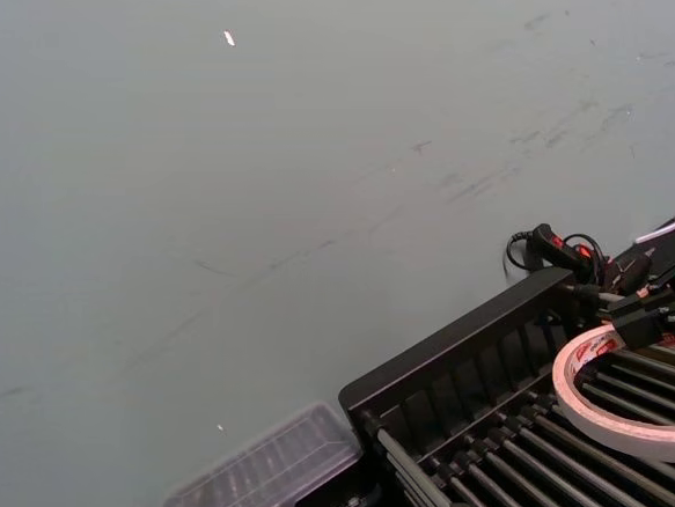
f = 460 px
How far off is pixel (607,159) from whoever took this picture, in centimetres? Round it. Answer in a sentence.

The range from the camera to pixel (607,159) is 54 centimetres.

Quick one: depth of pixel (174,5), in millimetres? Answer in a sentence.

The depth of pixel (174,5) is 352 millimetres.

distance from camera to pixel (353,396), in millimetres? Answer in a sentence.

Pixel (353,396) sits 389 millimetres from the camera.

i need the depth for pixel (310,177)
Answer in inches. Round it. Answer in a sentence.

The z-distance from the camera to pixel (310,177) is 16 inches.

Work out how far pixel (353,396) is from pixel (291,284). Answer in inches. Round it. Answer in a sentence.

The real-world distance between pixel (353,396) and pixel (291,284) is approximately 5 inches.

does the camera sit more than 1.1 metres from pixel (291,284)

no

